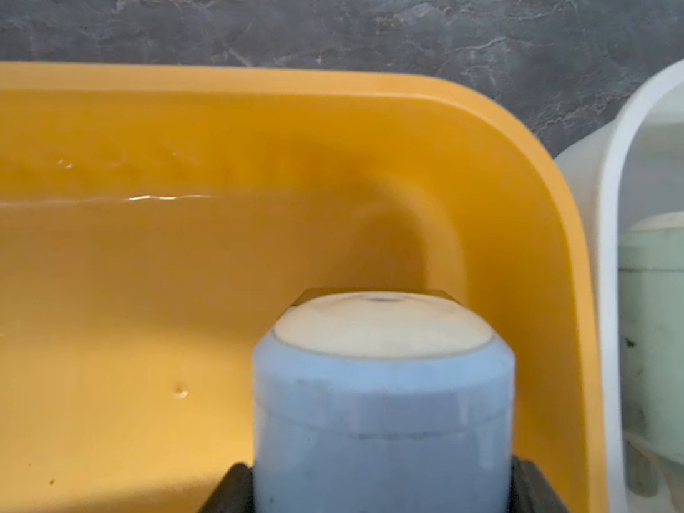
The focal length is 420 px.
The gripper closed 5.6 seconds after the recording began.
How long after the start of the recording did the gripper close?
5.6 seconds.
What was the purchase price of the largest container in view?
The photo cannot show its price.
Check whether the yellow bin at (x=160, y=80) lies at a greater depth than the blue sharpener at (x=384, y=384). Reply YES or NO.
YES.
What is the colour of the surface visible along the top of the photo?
The surface is dark grey with lighter veining.
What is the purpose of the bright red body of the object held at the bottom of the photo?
Its body is pale blue, not red.
